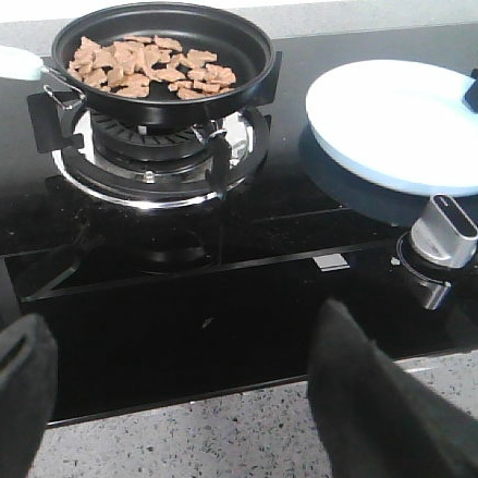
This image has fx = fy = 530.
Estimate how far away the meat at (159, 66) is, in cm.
40.9
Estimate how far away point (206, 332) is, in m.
0.327
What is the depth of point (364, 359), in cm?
9.4
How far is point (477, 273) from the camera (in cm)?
36.3
